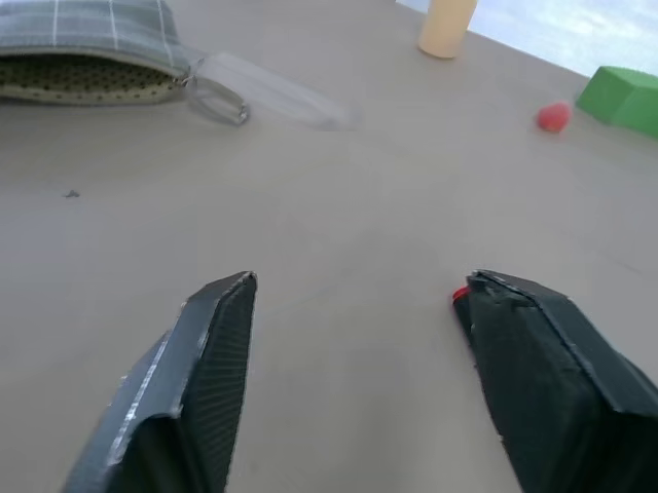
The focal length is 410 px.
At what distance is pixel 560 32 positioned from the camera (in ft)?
2.445

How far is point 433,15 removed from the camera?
524mm

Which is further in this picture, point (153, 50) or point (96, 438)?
point (153, 50)

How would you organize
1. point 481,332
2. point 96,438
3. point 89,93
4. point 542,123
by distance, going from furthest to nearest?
point 542,123 → point 89,93 → point 481,332 → point 96,438

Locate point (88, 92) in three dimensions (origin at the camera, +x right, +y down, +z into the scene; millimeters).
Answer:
(-176, -115, 302)

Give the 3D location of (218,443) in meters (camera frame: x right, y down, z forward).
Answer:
(-0.018, 0.033, 0.068)

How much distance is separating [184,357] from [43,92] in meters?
0.317

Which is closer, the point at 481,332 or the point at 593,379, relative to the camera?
the point at 593,379

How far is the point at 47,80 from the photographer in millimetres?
295

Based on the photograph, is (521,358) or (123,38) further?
(123,38)

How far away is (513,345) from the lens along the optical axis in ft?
0.247

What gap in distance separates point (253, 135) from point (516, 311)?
0.297 meters

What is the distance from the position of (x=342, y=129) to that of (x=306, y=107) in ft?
0.145

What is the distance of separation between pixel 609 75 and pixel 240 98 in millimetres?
451

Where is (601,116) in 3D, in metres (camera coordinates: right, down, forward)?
(0.351, -0.164, 0.505)

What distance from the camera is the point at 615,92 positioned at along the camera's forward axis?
491 mm

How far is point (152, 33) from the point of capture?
13.24 inches

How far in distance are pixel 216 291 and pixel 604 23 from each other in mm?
905

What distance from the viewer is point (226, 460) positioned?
0.072 metres

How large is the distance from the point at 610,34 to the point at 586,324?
0.884m

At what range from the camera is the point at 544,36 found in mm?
760

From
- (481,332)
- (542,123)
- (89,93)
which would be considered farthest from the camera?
(542,123)

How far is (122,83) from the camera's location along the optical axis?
0.316 m
